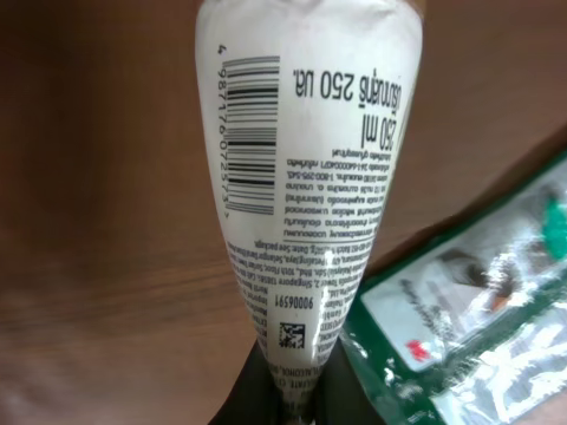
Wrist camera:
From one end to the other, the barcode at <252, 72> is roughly 2.7 cm.
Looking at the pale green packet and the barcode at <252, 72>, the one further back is the pale green packet.
